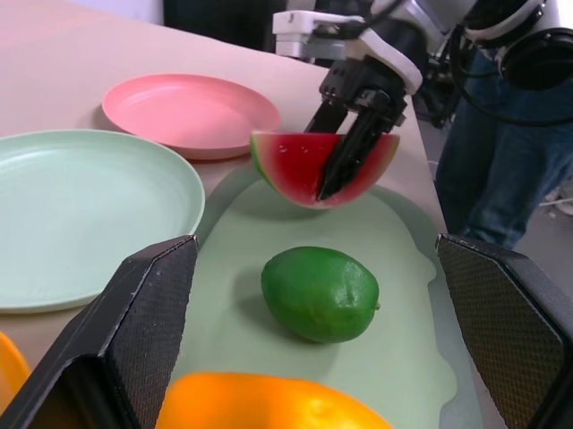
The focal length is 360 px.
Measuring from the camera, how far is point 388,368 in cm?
19.5

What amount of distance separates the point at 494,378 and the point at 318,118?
0.846 feet

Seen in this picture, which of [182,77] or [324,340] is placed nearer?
[324,340]

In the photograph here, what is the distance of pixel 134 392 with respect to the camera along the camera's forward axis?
6.2 centimetres

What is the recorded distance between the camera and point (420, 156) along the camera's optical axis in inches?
16.14

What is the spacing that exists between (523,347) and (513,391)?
0.010 meters

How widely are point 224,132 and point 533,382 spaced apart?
35.8cm

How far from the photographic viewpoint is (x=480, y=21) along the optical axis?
0.950 ft

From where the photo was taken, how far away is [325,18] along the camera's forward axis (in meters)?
0.227

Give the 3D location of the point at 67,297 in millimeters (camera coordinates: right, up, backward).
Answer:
(-118, -43, -187)

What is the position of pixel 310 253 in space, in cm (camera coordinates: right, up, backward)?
(1.3, -2.0, -19.1)

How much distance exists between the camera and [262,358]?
18.9 centimetres

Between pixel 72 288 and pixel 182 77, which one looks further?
pixel 182 77

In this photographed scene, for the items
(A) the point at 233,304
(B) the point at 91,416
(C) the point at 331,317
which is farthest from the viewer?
(A) the point at 233,304

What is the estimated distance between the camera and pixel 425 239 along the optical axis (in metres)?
0.290

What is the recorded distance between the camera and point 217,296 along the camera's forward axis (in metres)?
0.215

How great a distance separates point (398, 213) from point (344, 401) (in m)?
0.200

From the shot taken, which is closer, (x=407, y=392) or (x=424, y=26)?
(x=407, y=392)

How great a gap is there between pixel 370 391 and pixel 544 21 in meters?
0.317

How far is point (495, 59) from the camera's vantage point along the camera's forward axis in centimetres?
32.1

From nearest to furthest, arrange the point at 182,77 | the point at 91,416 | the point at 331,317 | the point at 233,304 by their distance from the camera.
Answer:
1. the point at 91,416
2. the point at 331,317
3. the point at 233,304
4. the point at 182,77

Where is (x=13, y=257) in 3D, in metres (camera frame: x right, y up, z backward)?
(-0.163, -0.024, -0.207)

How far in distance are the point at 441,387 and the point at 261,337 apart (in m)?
0.102
